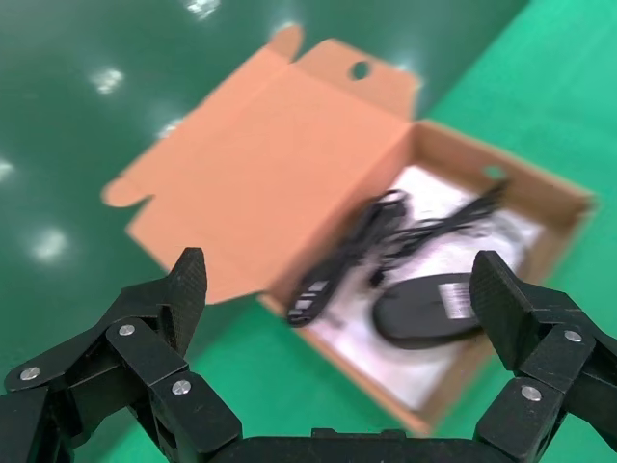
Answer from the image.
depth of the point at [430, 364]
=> That's 34.8 cm.
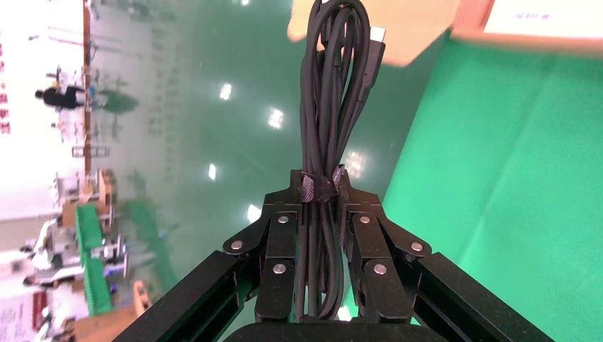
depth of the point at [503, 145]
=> That's 30.4 cm.
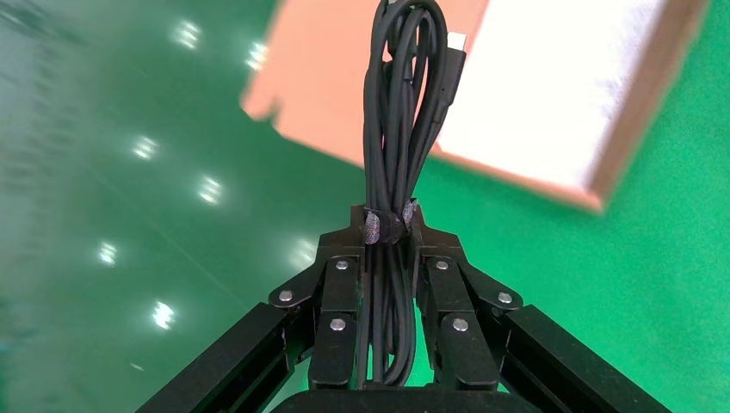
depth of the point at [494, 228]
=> That's 35.7 cm.
